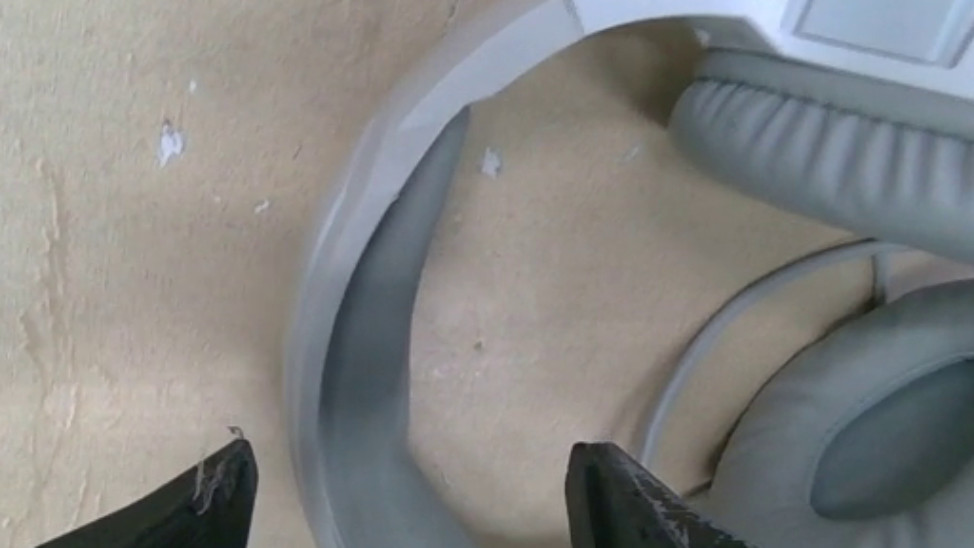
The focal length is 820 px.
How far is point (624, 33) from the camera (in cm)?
19.3
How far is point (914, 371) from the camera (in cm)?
21.2
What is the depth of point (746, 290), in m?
0.229
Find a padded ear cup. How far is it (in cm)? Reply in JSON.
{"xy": [944, 176], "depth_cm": 12.9}
